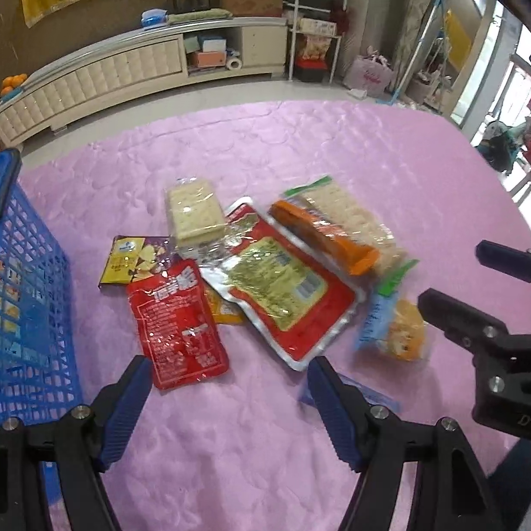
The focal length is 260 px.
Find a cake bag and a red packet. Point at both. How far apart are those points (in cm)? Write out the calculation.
Cake bag: pixel (396, 331), depth ≈ 16.0 cm
Red packet: pixel (181, 329), depth ≈ 17.6 cm
Offset in the image plane ≈ 15.2 cm
Depth offset = 17.6 − 16.0 = 1.6 cm
Total distance = √(offset in the image plane² + depth offset²) = √(15.2² + 1.6²) = 15.3 cm
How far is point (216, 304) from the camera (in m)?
0.192
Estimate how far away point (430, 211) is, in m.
0.229
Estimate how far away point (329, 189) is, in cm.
22.9
